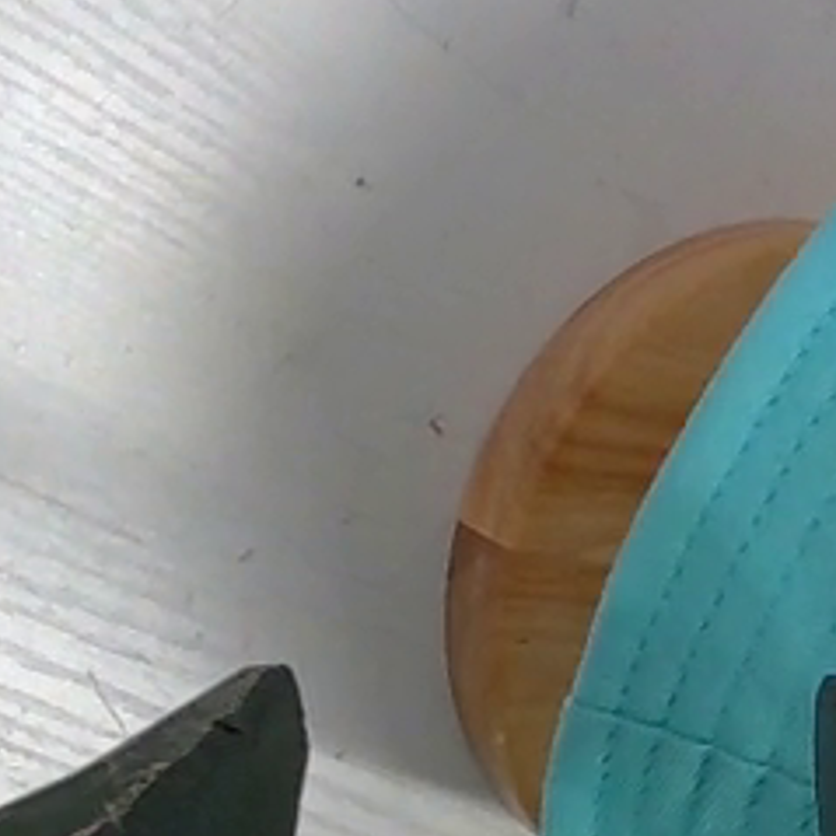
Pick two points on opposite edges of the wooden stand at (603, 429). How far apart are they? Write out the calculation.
Physical size ≈ 11.1 cm
Edges: (464, 731), (693, 236)
Size in the image = sqrt((693 - 464)^2 + (731 - 236)^2) = 545 px
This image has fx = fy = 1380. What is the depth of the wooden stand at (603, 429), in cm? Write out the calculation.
Distance = focal length * physical size / size in the image = 1380 * 11.1 / 545 = 28.1 cm
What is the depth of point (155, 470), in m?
0.237
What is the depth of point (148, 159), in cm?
22.3
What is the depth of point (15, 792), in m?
0.239
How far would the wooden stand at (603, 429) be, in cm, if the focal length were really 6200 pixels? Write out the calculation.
Distance = focal length * physical size / size in the image = 6200 * 11.1 / 545 = 126.3 cm
